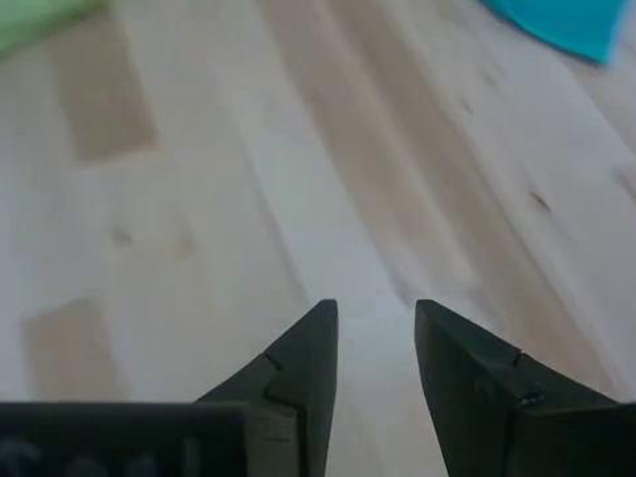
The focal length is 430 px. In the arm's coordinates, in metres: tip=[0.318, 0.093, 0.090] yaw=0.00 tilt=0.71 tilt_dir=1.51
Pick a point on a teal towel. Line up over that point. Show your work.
Teal towel: at (574, 24)
Spot straight below the gripper: (346, 353)
Offset right in the image ≈ 0.159 m
Offset up in the image ≈ 0.222 m
Image right, in the arm's axes = (cos(yaw), sin(yaw)) = (cos(0.00), sin(0.00)) = (1.000, 0.000)
Image up, in the arm's axes = (-sin(yaw), cos(yaw)) = (0.000, 1.000)
Move = offset right · image right + offset up · image up = 0.159 · (1.000, 0.000) + 0.222 · (0.000, 1.000) = (0.159, 0.222) m
Goal = tip + move = (0.318, 0.093) + (0.159, 0.222) = (0.477, 0.315) m
Length of the move = √(0.159² + 0.222²) = 0.273 m
Lined up already (within 0.02 m)? 0.273 ≥ 0.02, so no
